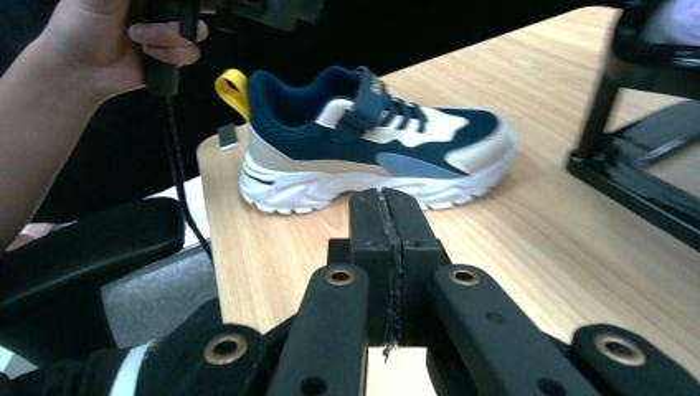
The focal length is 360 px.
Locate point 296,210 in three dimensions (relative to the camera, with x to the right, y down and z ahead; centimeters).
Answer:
(-4.3, 1.0, 29.5)

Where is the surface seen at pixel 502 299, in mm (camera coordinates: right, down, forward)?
(27, 18, 63)

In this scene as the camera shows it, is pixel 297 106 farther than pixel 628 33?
Yes

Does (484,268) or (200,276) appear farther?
(200,276)

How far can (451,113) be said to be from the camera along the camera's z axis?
0.950 feet

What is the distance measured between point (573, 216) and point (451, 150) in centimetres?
9.6

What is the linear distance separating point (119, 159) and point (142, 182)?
103 mm

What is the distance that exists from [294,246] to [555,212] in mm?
192

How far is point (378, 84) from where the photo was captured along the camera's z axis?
0.25 m

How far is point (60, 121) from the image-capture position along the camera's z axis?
10.71 inches

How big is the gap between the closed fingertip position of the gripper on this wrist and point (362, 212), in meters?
0.02

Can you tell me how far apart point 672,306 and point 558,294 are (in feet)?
0.18

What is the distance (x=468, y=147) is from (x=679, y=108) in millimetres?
199

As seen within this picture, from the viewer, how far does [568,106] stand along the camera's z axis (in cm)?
34.6

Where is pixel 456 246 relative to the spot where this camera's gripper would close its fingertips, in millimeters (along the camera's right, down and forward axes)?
(66, 25, 135)

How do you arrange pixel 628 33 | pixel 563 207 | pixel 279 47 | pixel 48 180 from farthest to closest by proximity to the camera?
pixel 279 47 → pixel 48 180 → pixel 563 207 → pixel 628 33

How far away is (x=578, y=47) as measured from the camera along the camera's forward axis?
1.424 ft

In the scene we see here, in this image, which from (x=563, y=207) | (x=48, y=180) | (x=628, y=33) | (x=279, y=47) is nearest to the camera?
(x=628, y=33)

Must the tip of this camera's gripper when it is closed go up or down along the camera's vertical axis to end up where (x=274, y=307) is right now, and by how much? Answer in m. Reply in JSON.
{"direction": "down", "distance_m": 0.064}

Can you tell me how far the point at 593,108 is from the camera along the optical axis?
0.25 m

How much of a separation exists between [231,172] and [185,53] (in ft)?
0.41

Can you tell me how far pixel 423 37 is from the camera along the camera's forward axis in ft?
3.69

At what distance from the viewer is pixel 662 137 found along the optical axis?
0.28 meters

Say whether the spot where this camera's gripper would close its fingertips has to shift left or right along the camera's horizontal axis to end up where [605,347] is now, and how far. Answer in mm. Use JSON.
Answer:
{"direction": "right", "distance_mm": 30}

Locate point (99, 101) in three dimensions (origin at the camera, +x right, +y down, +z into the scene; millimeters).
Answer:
(-196, -77, 280)

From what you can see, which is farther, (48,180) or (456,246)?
(48,180)

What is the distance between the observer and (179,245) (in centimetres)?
34.7
